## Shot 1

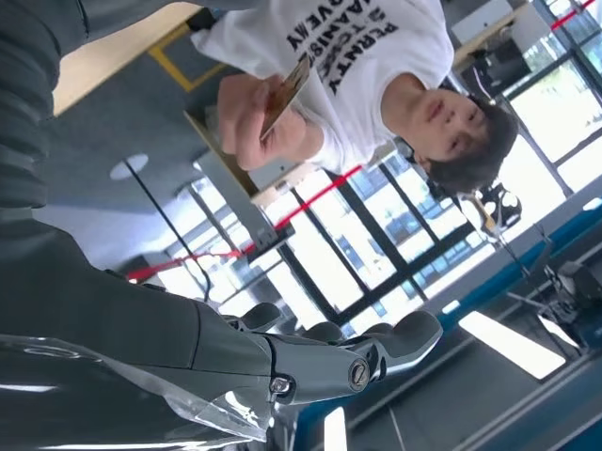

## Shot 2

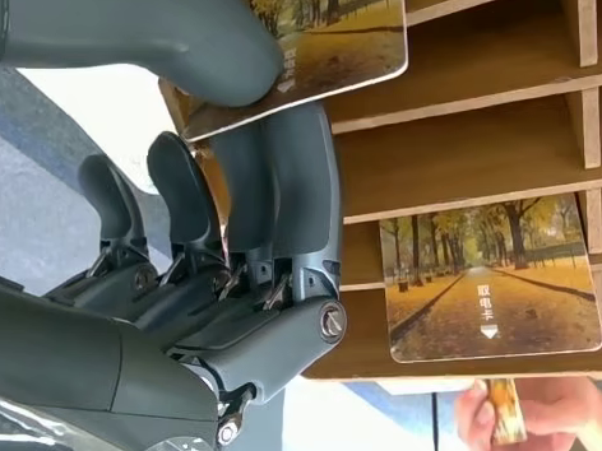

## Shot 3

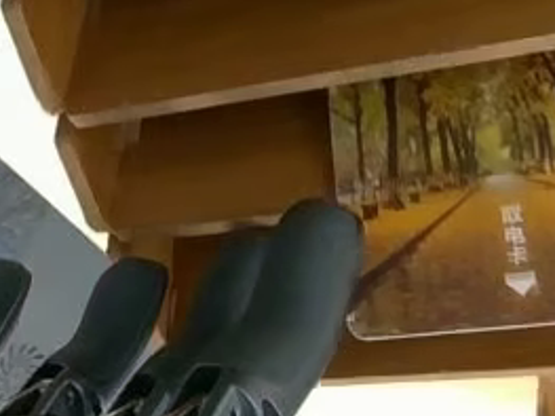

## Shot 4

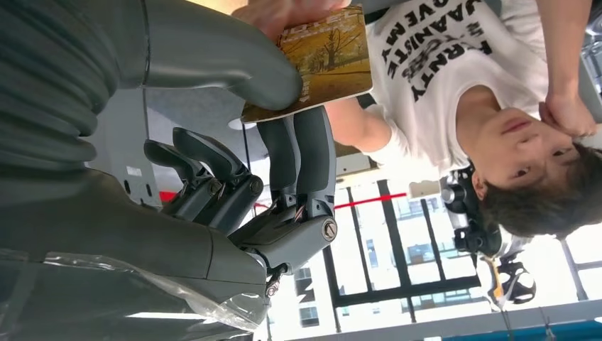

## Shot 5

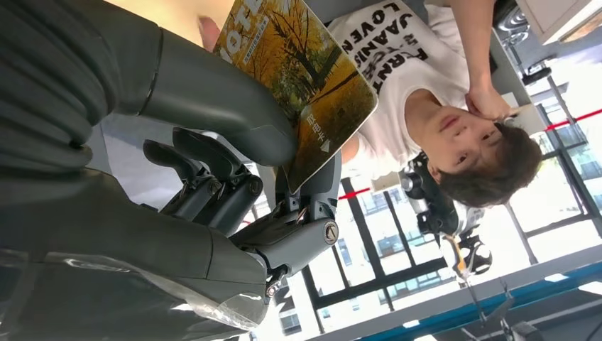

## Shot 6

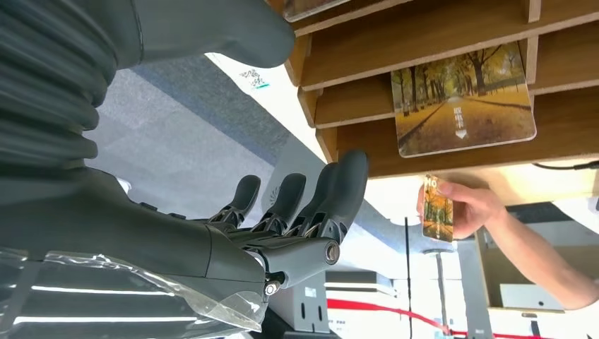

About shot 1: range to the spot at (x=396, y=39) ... 0.82 meters
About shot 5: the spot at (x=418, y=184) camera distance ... 1.74 meters
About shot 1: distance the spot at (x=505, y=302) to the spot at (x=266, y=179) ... 2.41 meters
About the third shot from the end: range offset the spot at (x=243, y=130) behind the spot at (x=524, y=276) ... 1.60 meters
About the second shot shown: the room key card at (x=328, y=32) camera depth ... 0.12 meters
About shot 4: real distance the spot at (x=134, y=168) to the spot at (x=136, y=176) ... 0.03 meters
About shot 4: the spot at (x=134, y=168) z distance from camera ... 1.05 meters
